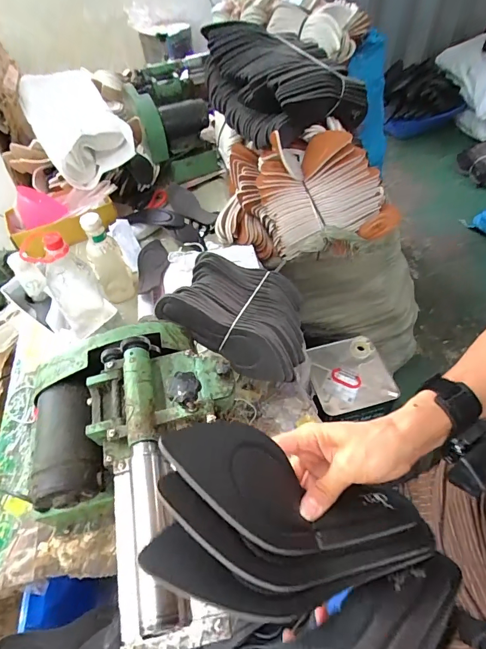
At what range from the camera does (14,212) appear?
1.06 metres

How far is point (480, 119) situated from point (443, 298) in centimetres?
119.4

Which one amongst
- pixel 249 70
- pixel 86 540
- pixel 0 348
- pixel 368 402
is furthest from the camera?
pixel 0 348

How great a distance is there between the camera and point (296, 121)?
0.82 m

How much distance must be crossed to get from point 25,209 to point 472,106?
94.58 inches

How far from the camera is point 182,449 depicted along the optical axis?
258mm

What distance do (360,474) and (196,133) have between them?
3.735 ft

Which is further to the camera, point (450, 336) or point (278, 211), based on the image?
point (450, 336)

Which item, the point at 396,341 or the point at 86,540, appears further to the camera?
the point at 396,341

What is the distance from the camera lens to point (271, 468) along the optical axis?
0.31 m

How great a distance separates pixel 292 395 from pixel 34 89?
1.05 m

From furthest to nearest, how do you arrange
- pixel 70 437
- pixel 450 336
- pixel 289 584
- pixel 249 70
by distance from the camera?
pixel 450 336
pixel 249 70
pixel 70 437
pixel 289 584

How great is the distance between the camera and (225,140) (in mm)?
1094

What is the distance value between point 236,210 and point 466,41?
213.3 centimetres

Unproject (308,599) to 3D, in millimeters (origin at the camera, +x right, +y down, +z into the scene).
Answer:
(46, 191, 270)

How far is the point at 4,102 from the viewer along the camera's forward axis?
975 millimetres

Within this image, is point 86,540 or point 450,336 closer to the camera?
point 86,540

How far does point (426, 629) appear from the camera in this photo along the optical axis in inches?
11.12

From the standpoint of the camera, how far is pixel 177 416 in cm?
47.9

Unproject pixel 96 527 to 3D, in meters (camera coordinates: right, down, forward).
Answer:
(-0.245, 0.337, 0.646)

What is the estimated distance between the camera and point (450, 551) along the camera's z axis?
43.2 cm

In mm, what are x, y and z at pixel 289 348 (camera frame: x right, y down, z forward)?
(91, 47, 759)

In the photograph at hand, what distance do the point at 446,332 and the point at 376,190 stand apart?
98.7 centimetres
